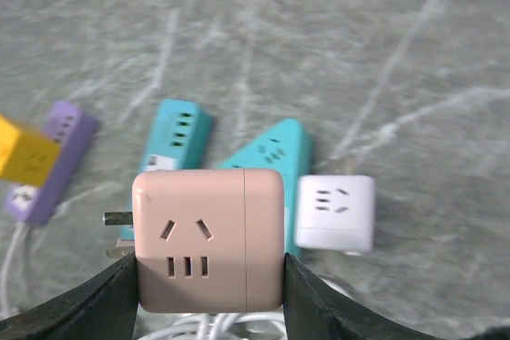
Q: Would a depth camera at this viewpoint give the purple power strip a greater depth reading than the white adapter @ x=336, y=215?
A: yes
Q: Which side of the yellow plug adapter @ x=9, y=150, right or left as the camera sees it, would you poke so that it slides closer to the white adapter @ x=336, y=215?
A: left
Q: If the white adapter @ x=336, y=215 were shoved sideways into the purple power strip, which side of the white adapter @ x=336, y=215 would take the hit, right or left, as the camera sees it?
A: left
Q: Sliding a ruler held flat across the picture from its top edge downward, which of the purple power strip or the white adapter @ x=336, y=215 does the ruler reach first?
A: the purple power strip
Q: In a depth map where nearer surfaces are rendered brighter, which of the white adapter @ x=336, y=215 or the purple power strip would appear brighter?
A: the white adapter
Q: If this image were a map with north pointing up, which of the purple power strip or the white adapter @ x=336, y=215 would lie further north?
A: the purple power strip
